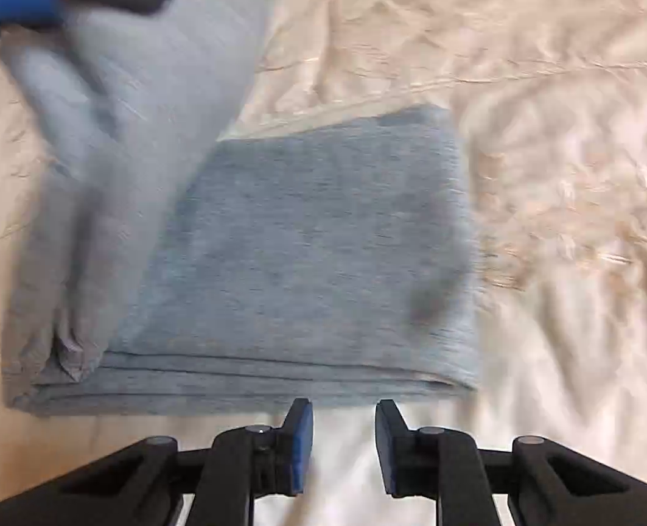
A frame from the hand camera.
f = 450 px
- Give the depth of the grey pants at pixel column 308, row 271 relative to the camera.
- 258 millimetres.
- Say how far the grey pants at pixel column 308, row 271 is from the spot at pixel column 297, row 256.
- 12 millimetres.
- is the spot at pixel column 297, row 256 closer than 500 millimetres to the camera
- Yes.
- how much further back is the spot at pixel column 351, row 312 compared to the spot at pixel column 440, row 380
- 33 millimetres.
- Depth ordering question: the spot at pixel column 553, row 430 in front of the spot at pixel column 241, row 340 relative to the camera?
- Yes.
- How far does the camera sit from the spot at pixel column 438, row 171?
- 255 millimetres.
